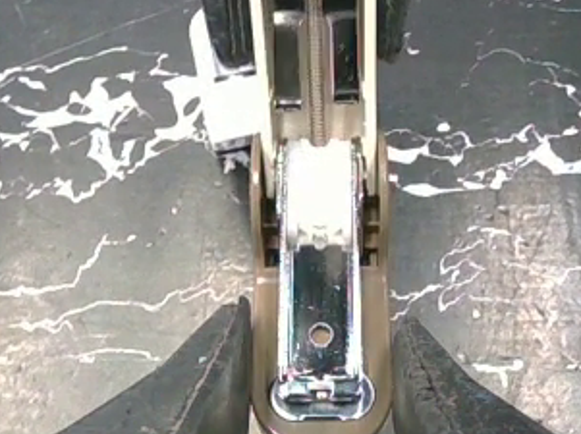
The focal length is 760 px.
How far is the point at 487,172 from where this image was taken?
0.272 metres

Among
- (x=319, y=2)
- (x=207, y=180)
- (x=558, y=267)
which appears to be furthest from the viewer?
(x=207, y=180)

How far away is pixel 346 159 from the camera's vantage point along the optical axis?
0.151m

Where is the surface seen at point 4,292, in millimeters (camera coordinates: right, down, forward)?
(-98, 26, 266)

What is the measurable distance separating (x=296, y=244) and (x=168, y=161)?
5.65 inches

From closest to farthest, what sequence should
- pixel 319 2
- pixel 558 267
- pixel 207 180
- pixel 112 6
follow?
pixel 319 2, pixel 558 267, pixel 207 180, pixel 112 6

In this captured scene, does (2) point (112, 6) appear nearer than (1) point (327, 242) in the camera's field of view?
No

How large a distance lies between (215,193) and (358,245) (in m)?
0.135

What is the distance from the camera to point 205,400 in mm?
97

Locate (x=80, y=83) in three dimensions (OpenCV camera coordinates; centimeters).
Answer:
(-8.0, -5.1, 29.7)

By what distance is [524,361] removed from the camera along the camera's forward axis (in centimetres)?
24.4

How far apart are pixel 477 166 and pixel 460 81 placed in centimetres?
3.6

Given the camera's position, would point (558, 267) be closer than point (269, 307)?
No

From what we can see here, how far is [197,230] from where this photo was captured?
270mm

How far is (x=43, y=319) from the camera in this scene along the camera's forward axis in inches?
10.27

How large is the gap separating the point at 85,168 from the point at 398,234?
0.117 m

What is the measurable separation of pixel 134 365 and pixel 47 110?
0.348 feet

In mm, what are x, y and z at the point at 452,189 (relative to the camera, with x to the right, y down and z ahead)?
(58, -10, 270)

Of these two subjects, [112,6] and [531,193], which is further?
[112,6]

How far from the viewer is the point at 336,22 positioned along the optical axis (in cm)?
14.6

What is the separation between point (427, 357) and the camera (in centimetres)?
12.0

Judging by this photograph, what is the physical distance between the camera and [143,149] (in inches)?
11.18
